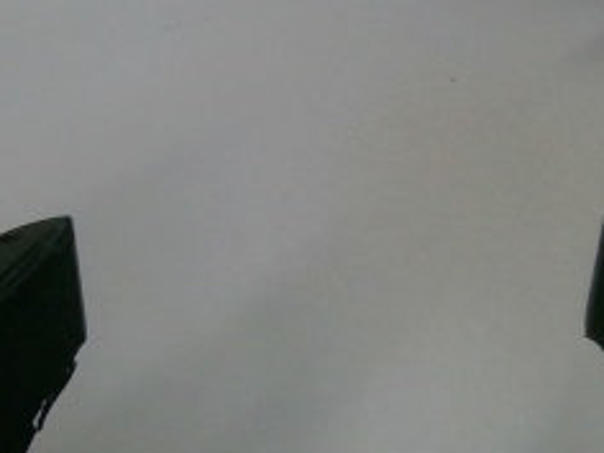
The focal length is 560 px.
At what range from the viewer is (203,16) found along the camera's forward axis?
0.299 meters

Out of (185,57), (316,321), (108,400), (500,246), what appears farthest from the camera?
(185,57)

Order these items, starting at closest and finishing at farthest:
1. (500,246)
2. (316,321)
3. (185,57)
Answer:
(316,321)
(500,246)
(185,57)

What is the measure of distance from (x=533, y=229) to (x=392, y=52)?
12.5cm

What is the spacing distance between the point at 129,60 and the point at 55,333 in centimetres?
22.0

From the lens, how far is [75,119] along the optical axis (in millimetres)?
240

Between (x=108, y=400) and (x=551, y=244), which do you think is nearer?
(x=108, y=400)

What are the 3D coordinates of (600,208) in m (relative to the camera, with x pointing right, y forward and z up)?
(0.132, 0.251, 0.008)

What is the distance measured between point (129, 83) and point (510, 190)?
0.598ft

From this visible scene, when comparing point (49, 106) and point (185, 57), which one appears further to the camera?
point (185, 57)

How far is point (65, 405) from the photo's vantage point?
0.551ft

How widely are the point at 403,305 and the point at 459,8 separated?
218 millimetres

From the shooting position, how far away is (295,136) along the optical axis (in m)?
0.253

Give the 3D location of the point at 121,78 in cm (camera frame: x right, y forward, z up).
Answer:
(-8.7, 26.0, 7.1)

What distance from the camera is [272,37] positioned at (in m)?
0.296

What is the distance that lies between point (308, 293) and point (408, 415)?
2.10 inches

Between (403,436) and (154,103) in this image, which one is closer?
(403,436)

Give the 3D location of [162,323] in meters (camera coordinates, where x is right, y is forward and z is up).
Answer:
(-0.048, 0.189, -0.033)

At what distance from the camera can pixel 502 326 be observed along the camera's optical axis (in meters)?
0.207

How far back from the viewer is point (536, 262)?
22.8 cm

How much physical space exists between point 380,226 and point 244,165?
6.3 cm

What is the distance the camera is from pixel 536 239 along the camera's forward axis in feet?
0.771

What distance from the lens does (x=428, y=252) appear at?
0.223 meters
